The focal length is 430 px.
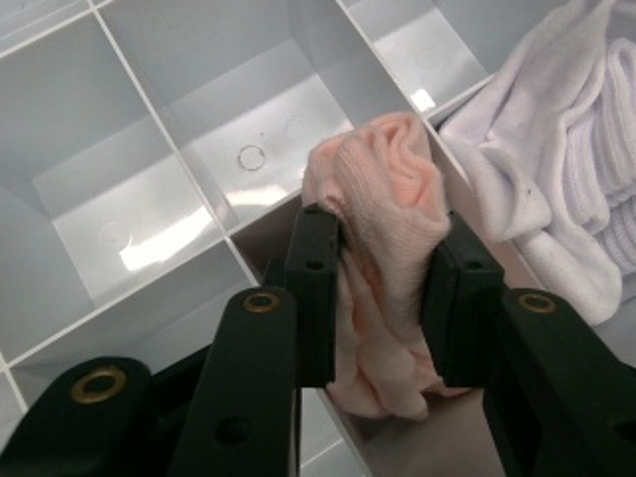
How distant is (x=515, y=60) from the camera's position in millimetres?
112

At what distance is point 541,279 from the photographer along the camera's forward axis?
103 millimetres

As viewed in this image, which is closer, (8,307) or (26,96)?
(8,307)

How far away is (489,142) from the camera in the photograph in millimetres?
120

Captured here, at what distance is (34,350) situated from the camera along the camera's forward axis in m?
0.109

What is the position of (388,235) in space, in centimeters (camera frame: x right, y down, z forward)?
(1.4, -0.1, 8.5)

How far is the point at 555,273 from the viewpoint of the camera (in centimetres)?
10.1

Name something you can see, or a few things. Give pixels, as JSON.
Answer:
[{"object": "rolled pink sock", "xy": [386, 259]}]

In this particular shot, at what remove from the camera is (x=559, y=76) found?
0.105 meters

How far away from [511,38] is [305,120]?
0.275 feet

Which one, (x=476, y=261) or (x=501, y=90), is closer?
(x=476, y=261)

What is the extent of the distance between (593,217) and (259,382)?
0.291ft

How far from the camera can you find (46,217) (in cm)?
17.1

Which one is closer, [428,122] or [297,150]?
[428,122]

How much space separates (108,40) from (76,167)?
6.0 cm

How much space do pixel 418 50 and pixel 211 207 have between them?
0.120 m

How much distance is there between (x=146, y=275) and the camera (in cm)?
16.7

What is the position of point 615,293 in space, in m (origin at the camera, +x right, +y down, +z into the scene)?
(0.071, 0.013, 0.098)
